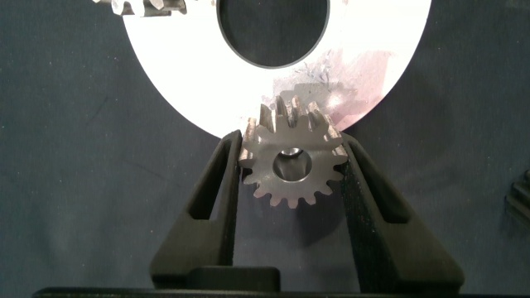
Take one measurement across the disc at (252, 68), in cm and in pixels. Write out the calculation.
Actual size ≈ 13.6 cm
Opposite edges: (143, 68), (404, 68)
Size in pixels = 404 - 143 = 261 px
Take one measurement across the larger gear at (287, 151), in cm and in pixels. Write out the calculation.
Actual size ≈ 3.7 cm
Opposite edges: (243, 140), (335, 164)
Size in pixels = sqrt((335 - 243)^2 + (164 - 140)^2) = 95 px
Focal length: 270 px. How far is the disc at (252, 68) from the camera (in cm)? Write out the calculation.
Depth = focal length * actual size / size in pixels = 270 * 13.6 / 261 = 14.1 cm
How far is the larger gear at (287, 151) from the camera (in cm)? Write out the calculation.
Depth = focal length * actual size / size in pixels = 270 * 3.7 / 95 = 10.5 cm
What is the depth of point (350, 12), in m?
0.13
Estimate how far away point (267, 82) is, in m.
0.14
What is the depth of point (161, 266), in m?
0.07
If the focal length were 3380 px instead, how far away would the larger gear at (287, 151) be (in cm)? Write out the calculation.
Depth = focal length * actual size / size in pixels = 3380 * 3.7 / 95 = 131.6 cm
